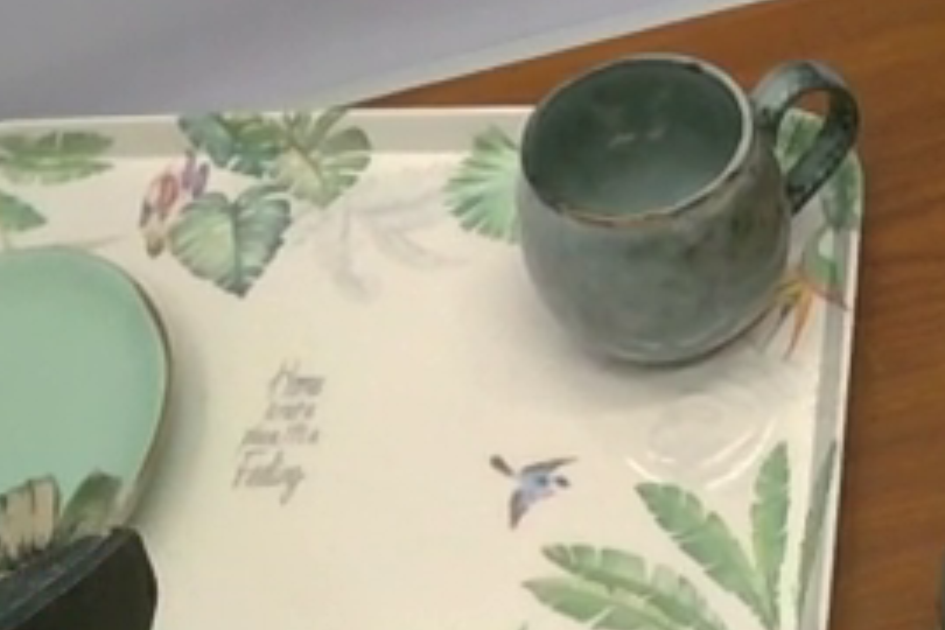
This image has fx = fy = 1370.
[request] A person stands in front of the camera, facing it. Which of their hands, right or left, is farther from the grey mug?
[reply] right
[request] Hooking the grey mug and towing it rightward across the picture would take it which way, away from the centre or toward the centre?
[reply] away from the centre
